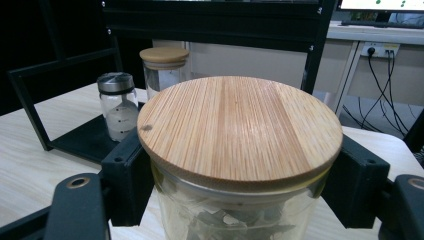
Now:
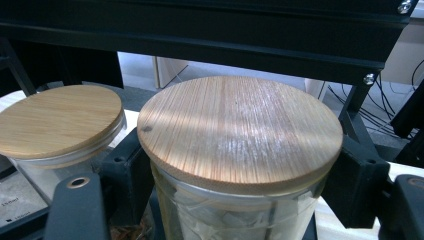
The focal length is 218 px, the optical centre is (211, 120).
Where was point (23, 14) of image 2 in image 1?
[132, 22]
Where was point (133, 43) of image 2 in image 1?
[188, 35]
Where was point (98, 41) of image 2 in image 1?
[169, 35]
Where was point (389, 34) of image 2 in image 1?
[315, 23]
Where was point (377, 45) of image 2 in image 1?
[311, 29]
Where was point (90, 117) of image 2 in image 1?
[176, 53]
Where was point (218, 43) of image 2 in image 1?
[234, 33]
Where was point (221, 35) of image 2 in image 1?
[235, 28]
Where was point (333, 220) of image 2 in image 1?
hidden
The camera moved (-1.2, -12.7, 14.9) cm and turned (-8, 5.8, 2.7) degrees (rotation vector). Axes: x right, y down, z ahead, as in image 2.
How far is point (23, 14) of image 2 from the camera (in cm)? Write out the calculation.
Match in image 1: (132, 22)
Lens distortion: small
Corrected for the turn = (132, 22) rotated by (8, -5.8, -2.7) degrees = (92, -18)
Shift in x = 92 − 23 = 69 px
Pixels from centre = 92 − 211 = -119 px
Depth = (focal length × move right − pixels from centre × move ahead) ÷ shift = (218 × (-1.2) − (-119) × 14.9) ÷ 69 = (-261.6 − (-1773.1)) ÷ 69 = 1511.5 ÷ 69 = 21.9 cm
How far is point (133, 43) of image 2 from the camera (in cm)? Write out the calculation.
Match in image 1: (188, 35)
Lens distortion: small
Corrected for the turn = (188, 35) rotated by (8, -5.8, -2.7) degrees = (158, -2)
Shift in y = -2 − 43 = -45 px
Pixels from centre = -2 − 120 = -122 px
Depth = (focal length × move down − pixels from centre × move ahead) ÷ shift = (218 × (-12.7) − (-122) × 14.9) ÷ (-45) = (-2768.6 − (-1817.8)) ÷ (-45) = -950.8 ÷ (-45) = 21.1 cm
